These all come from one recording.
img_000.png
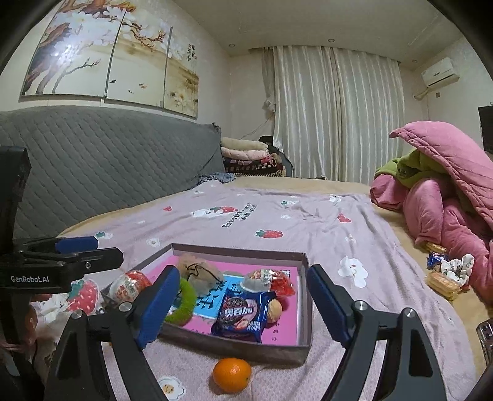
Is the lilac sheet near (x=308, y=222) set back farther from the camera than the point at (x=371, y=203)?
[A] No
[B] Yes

A

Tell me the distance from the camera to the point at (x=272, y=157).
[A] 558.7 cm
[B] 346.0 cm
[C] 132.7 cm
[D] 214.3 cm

D

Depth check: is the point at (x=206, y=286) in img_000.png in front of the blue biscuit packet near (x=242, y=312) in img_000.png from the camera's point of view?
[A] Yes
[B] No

B

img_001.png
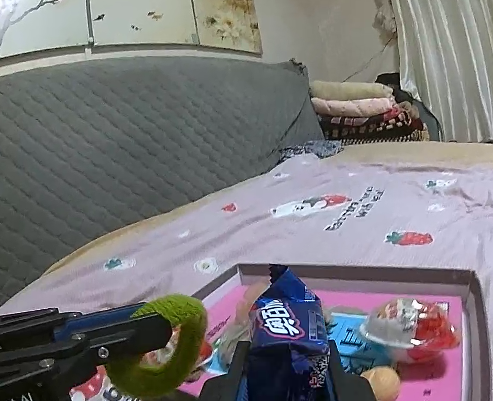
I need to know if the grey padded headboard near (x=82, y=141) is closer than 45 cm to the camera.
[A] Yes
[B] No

B

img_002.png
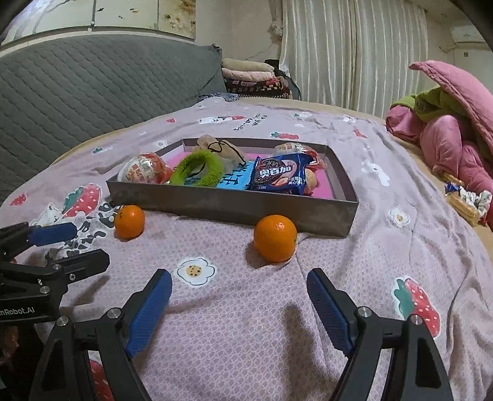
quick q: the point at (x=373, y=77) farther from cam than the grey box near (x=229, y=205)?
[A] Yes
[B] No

A

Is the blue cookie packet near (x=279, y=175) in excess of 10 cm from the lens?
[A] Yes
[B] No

A

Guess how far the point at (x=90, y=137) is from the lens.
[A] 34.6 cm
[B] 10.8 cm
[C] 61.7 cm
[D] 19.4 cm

C

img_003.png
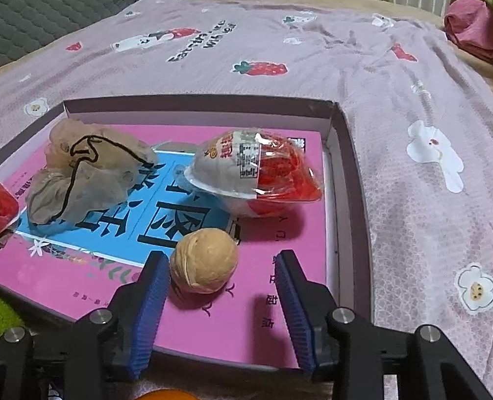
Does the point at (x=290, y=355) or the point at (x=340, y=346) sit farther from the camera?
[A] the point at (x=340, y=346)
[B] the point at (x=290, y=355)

B

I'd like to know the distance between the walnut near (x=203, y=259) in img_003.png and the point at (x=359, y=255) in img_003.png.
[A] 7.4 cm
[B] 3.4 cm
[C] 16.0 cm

A

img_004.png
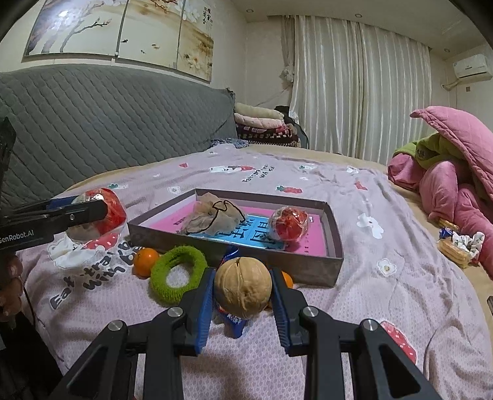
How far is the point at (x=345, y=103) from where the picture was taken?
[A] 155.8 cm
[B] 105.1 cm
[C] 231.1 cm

C

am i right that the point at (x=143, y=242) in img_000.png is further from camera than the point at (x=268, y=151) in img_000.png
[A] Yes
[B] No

B

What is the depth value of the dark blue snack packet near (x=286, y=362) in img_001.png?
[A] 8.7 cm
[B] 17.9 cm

A

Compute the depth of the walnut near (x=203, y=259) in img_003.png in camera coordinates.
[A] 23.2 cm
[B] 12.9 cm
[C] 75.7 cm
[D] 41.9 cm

B

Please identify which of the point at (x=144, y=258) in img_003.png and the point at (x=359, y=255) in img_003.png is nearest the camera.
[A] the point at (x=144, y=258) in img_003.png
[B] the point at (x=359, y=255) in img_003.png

B

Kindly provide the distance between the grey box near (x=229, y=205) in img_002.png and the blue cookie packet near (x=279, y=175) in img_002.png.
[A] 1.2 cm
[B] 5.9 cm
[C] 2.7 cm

B

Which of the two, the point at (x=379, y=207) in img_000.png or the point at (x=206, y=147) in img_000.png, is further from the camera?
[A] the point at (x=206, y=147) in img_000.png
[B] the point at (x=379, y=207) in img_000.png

A

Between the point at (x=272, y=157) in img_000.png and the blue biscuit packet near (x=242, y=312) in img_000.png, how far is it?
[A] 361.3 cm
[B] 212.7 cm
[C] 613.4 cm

B

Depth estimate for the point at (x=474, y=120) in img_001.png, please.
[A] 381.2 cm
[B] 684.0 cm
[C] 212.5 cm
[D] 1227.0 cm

C

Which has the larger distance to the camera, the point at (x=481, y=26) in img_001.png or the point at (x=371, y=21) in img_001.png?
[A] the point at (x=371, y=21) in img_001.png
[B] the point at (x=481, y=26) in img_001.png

A

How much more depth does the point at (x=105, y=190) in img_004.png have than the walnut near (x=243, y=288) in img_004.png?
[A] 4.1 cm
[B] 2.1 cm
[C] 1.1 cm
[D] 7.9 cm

D

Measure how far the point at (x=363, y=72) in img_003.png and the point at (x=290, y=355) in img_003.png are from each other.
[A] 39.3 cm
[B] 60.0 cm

A

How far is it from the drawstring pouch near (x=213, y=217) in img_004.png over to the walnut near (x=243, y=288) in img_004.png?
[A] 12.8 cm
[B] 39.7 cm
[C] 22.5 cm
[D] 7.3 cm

C

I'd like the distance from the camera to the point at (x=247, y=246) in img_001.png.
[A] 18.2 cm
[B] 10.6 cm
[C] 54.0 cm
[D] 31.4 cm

C

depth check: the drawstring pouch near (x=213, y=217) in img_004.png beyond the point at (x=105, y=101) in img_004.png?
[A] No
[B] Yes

A

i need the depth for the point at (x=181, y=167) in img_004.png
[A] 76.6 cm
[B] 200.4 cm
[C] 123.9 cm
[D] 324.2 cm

A

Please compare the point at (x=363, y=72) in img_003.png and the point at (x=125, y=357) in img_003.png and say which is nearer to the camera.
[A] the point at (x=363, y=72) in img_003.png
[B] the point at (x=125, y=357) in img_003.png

B

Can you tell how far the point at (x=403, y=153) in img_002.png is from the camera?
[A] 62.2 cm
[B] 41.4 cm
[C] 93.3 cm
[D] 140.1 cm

B

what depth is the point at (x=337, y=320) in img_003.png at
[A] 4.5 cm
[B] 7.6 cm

B

